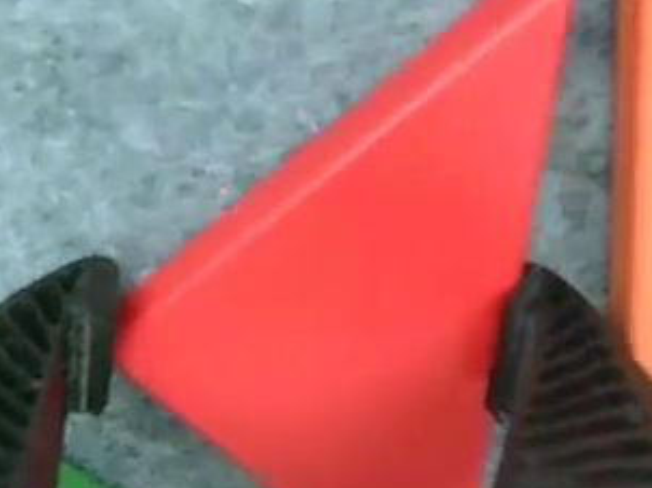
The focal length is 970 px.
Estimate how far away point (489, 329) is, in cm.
11.2
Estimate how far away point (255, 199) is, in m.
0.111
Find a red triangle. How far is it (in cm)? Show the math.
Location: (318, 333)
Opposite edges: (207, 228), (511, 287)
Span in the image = sqrt((511 - 207)^2 + (287 - 228)^2) = 310 px
Physical span: about 3.5 cm
Distance from the camera = focal length * physical span / span in the image = 970 * 3.5 / 310 = 11.0 cm
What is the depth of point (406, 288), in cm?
10.9
